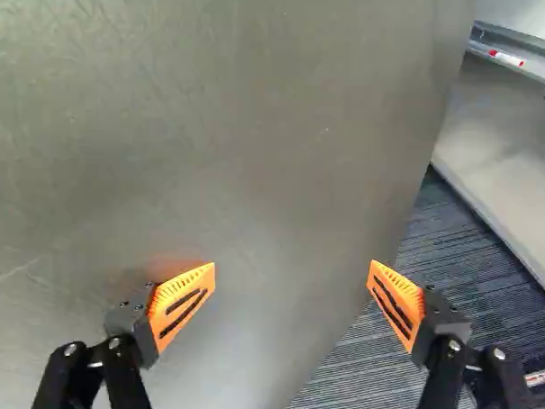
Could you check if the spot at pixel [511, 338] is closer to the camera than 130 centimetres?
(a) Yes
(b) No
a
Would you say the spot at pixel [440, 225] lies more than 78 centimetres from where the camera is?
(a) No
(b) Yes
b
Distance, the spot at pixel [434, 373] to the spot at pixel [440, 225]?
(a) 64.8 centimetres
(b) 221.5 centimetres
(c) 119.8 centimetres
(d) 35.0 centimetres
c
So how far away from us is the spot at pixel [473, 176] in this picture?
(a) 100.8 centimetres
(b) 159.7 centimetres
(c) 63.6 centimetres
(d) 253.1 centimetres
a
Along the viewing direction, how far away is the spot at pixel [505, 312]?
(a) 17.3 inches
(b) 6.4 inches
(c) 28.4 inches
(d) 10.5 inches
c
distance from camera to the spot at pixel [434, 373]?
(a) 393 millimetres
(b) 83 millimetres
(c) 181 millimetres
b
